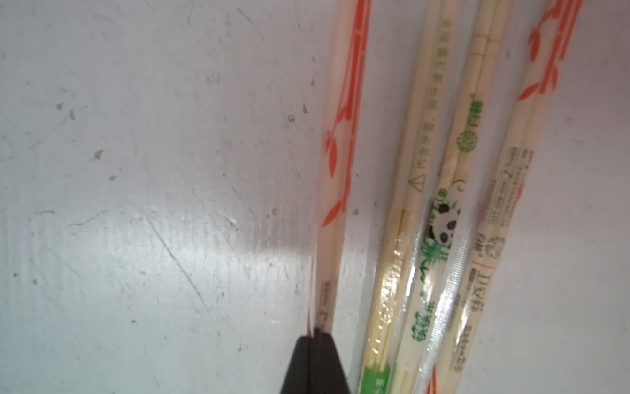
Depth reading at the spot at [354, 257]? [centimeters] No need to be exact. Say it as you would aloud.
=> fourteen centimetres
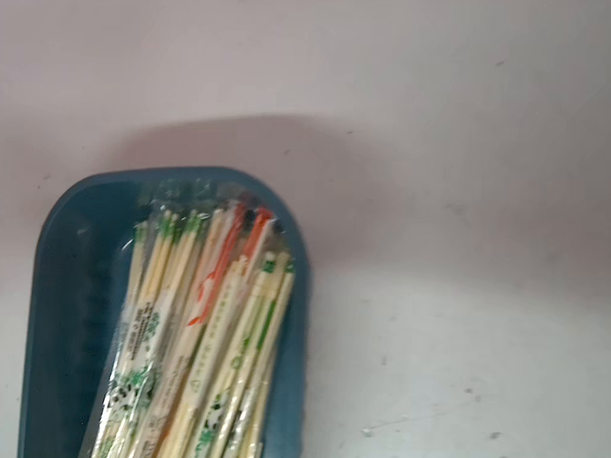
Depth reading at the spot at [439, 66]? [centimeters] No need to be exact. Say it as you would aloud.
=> twenty-four centimetres
